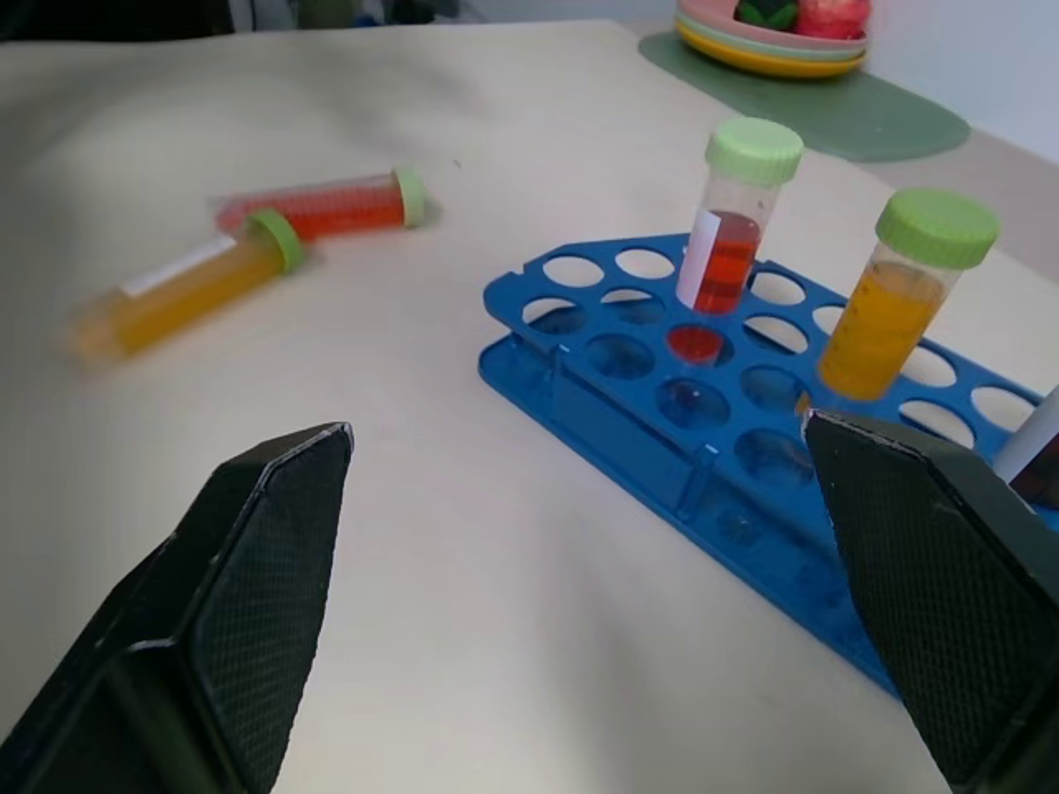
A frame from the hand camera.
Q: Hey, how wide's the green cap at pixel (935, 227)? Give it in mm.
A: ~33 millimetres
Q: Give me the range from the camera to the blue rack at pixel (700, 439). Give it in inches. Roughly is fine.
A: ~9 inches
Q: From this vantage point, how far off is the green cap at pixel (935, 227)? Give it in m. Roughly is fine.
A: ~0.20 metres
